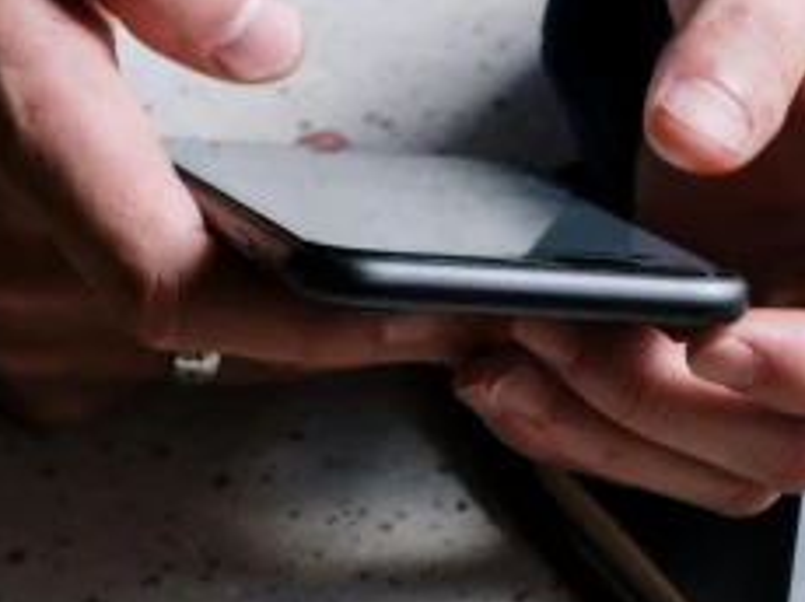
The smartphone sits 85 centimetres from the camera.
